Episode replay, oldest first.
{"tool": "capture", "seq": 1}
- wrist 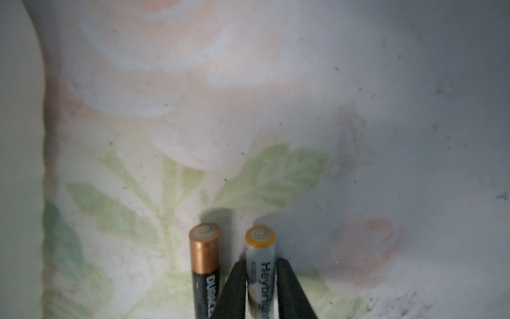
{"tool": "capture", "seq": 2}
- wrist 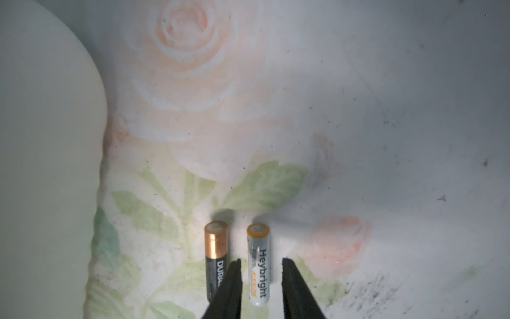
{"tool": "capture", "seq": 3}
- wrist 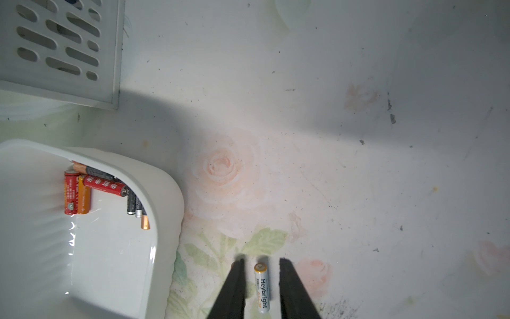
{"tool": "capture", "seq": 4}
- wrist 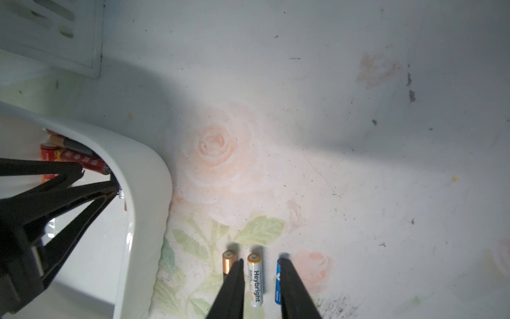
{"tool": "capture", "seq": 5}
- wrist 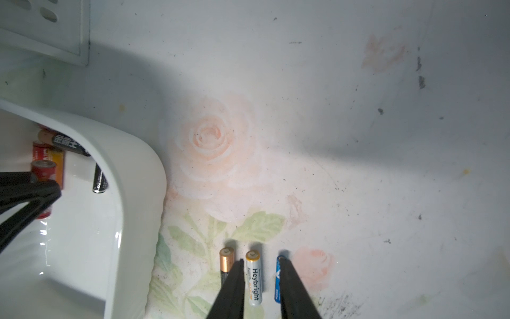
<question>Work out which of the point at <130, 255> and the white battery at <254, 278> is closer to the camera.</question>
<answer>point at <130, 255></answer>
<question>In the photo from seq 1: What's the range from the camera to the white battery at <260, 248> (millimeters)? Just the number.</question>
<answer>78</answer>
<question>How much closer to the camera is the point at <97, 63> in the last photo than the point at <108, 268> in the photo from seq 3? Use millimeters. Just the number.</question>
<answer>61</answer>
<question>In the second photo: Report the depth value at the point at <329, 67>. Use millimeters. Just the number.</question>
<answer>99</answer>
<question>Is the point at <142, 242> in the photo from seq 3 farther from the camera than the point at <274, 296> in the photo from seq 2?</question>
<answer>yep</answer>
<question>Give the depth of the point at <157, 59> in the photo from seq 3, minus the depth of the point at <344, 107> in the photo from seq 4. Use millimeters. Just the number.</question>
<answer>35</answer>
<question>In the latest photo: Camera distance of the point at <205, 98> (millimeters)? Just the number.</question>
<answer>159</answer>
